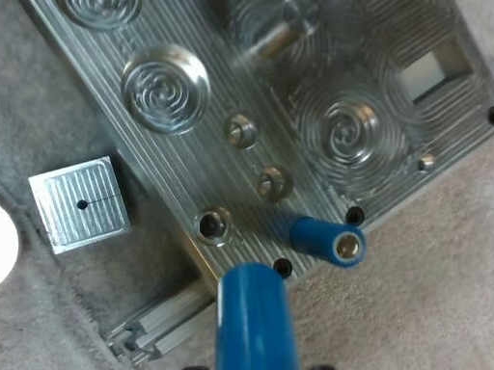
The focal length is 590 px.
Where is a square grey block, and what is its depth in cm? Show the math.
Position in the image: (81, 207)
Endpoints: (41, 216), (119, 192)
Apparent size = √((119 − 41)² + (216 − 192)²) = 82 px
Physical size ≈ 3.9 cm
Distance = focal length × physical size ÷ apparent size = 590 × 3.9 ÷ 82 = 28.1 cm
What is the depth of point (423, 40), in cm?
29.9
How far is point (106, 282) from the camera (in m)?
0.326
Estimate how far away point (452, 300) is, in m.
0.382
